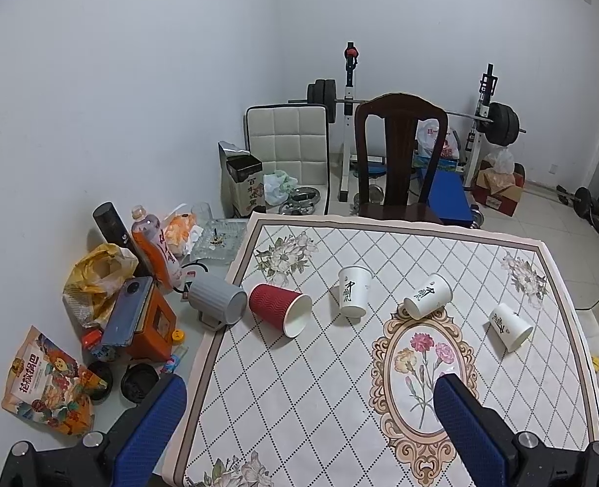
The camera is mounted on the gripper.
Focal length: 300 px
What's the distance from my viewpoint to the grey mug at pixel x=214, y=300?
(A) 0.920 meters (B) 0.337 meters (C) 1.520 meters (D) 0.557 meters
D
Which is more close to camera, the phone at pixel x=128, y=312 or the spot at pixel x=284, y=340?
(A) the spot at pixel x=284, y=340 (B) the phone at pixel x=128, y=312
B
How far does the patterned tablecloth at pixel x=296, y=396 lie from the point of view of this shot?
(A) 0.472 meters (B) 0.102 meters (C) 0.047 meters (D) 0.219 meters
A
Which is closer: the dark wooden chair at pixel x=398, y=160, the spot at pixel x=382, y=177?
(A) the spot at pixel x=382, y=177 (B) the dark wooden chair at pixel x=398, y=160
B
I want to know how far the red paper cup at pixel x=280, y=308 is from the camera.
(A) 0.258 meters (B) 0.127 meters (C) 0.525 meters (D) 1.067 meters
C
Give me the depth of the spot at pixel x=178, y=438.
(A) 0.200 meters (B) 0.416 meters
B
